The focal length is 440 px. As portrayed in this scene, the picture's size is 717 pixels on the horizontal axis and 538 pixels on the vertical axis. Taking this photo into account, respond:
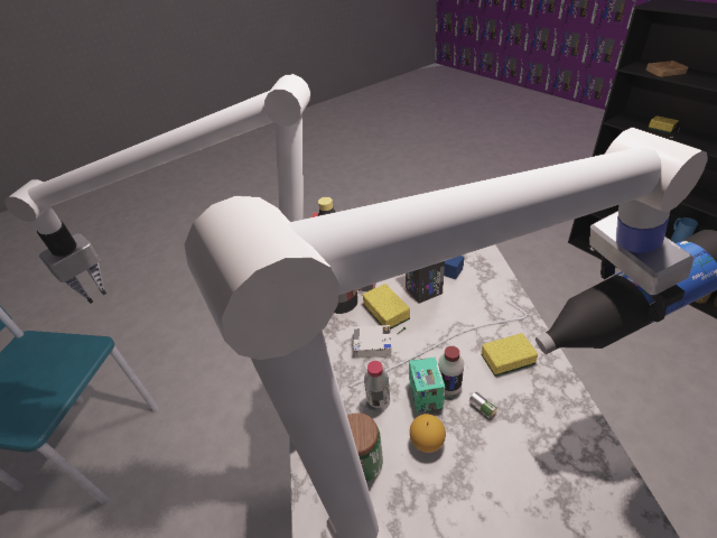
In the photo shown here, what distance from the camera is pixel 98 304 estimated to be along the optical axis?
2.464 metres

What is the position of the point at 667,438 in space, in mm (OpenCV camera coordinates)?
(1142, 628, 1618)

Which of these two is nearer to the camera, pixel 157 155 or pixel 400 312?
pixel 157 155

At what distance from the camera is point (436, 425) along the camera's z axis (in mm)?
804

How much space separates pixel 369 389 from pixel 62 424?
5.656 feet

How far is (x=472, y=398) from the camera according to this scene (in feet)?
2.890

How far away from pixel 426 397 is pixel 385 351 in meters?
0.164

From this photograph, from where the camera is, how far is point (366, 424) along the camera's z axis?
762 mm

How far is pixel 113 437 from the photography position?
1826mm

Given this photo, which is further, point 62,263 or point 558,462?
point 62,263

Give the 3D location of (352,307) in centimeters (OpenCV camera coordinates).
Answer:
(-1.6, 9.9, 112.1)

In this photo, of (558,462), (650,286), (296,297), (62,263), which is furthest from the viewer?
(62,263)

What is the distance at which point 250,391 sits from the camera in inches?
76.21

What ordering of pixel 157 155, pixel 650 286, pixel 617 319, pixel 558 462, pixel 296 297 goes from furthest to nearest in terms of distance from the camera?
1. pixel 558 462
2. pixel 157 155
3. pixel 617 319
4. pixel 650 286
5. pixel 296 297

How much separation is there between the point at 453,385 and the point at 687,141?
66.56 inches

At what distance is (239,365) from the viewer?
2048mm

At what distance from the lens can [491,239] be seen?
1.154ft

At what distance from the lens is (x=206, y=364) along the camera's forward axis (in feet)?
6.793

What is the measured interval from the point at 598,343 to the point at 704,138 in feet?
5.698

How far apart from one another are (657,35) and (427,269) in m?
1.679

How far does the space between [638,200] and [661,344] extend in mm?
1790

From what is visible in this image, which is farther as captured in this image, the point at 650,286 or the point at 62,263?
the point at 62,263

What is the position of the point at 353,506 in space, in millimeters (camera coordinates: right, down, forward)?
(-6, 259, 479)
